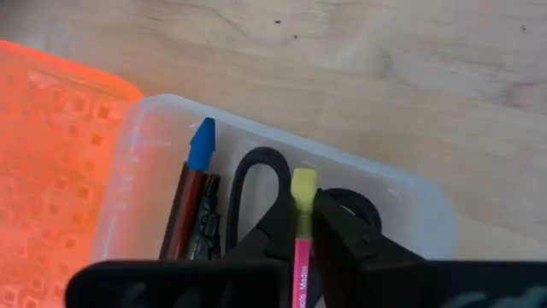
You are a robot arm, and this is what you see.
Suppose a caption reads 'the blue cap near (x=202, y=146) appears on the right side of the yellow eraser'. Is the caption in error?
yes
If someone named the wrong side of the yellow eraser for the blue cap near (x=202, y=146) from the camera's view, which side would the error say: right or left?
right
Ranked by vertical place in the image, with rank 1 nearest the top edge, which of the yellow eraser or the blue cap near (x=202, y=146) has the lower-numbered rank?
the blue cap
